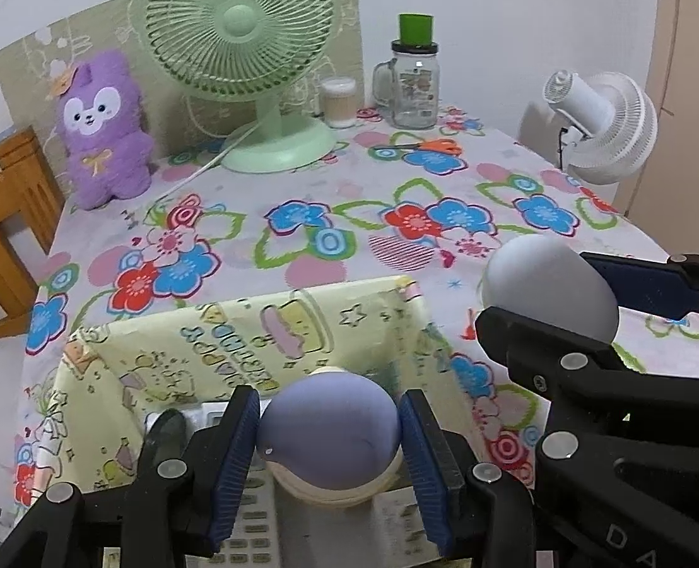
depth offset pixel <599, 94> relative to pixel <651, 332> (inches): 14.8
farther object (pixel <98, 181> | pixel <404, 267>): pixel <98, 181>
camera proximity pixel <410, 353> vs pixel <14, 349>: pixel <410, 353>
pixel <293, 375> range from camera (inches): 8.8
distance from pixel <404, 267> to pixel <651, 332> (inches): 9.8
